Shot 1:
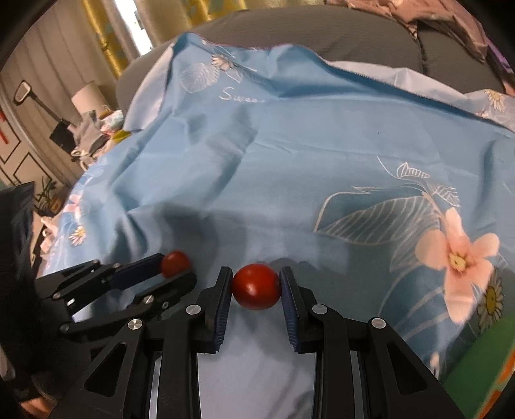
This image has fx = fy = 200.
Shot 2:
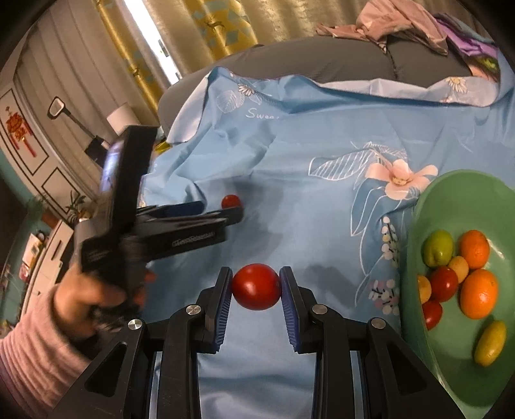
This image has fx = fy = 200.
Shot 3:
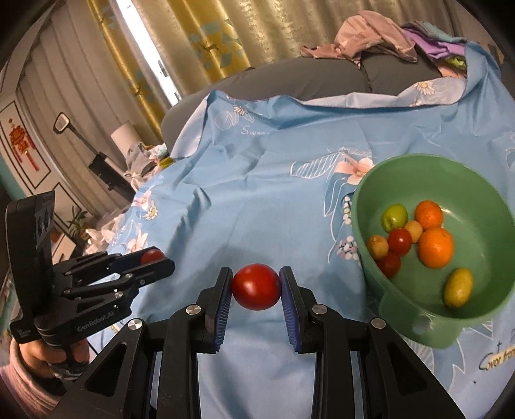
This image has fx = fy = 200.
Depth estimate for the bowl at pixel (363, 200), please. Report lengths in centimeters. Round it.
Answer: 18 centimetres
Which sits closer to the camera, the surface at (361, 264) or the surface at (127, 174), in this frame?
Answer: The surface at (361, 264)
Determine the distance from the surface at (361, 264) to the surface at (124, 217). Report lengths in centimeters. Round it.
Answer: 60 centimetres
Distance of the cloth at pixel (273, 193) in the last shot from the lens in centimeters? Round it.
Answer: 34 centimetres
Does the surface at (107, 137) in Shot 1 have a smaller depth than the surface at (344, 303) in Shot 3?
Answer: No
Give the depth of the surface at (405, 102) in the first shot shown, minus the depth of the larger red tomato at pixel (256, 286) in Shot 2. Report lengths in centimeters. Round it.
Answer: 13 centimetres
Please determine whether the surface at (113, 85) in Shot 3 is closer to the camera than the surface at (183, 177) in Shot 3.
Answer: No
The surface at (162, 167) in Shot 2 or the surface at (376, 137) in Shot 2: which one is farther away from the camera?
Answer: The surface at (162, 167) in Shot 2
